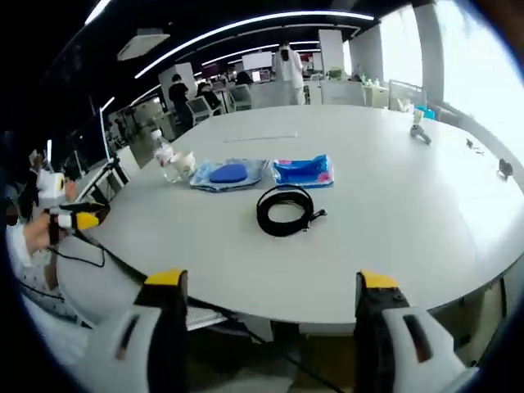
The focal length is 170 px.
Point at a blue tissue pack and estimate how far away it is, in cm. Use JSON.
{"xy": [309, 173], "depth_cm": 39.3}
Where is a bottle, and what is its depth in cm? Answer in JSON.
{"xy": [162, 149], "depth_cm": 42.3}
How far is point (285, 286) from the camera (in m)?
0.218
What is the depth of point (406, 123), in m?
0.655
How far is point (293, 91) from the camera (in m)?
1.501
